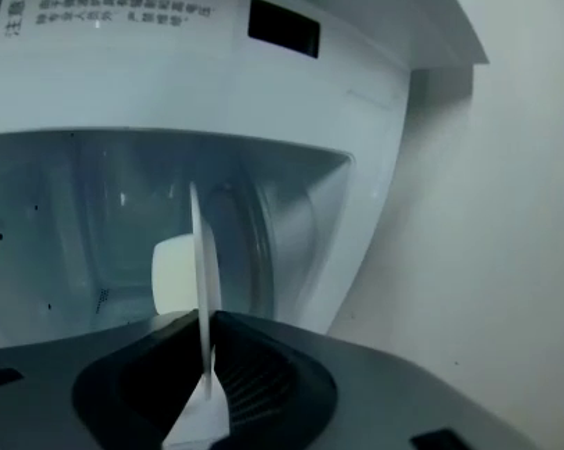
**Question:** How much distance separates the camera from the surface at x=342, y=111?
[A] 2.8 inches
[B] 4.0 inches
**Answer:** A

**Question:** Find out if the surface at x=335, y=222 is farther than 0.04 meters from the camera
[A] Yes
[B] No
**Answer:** A

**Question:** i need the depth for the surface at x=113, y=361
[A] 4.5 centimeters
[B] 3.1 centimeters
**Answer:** A

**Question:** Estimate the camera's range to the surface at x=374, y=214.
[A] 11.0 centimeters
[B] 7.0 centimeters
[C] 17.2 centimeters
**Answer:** A

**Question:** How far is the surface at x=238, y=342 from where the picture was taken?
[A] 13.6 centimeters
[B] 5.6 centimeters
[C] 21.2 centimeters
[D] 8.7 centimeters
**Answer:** D

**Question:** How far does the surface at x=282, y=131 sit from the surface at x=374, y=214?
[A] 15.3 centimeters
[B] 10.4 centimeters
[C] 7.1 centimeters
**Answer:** C

